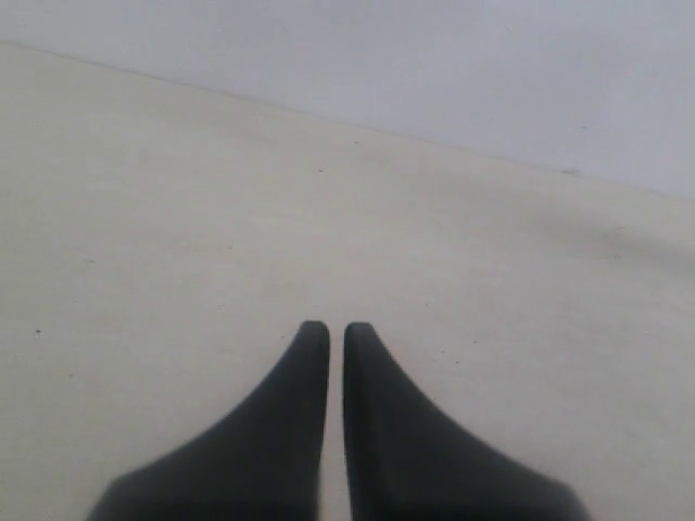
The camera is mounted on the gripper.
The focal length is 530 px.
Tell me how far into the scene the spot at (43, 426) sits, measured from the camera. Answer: Roughly 0.272 metres from the viewpoint.
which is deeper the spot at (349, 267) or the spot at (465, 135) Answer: the spot at (465, 135)
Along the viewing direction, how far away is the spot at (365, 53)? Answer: Depth: 0.639 metres.
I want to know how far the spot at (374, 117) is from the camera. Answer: Looks like 0.688 metres.
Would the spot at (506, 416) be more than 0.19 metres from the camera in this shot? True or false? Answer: True
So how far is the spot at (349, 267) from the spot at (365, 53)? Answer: Roughly 0.316 metres in a straight line.
